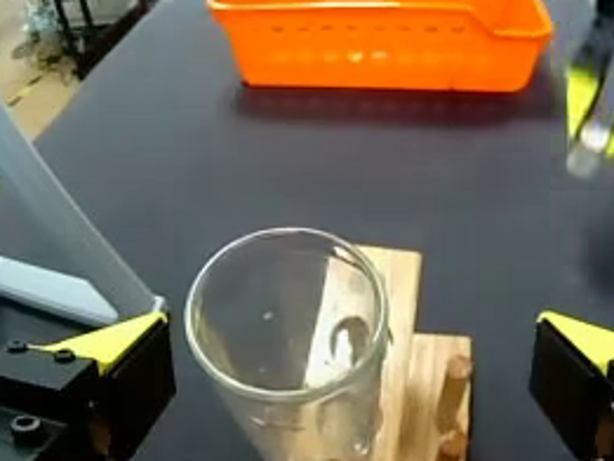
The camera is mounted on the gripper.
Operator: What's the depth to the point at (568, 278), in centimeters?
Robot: 27.8
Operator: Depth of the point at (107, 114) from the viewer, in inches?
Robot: 17.5
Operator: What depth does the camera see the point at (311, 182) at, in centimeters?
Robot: 35.9
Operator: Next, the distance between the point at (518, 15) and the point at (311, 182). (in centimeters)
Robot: 27.6
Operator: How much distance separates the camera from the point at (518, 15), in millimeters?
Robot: 426
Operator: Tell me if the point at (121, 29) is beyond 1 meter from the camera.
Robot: Yes.
